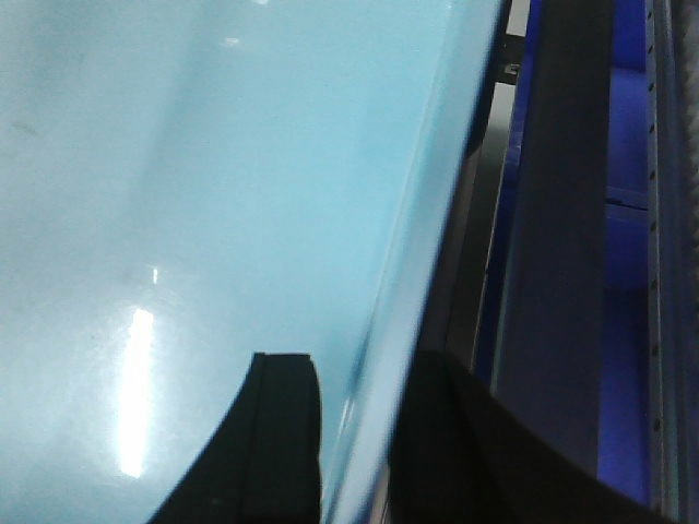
The z-distance from the camera to the point at [117, 437] is eight inches.
The distance between the lens and the point at [48, 296] is eight inches.
The camera depth at the point at [127, 163] is nine inches.
Ranking the point at [556, 214] and the point at [223, 439] by depth, the farther comes out as the point at [556, 214].
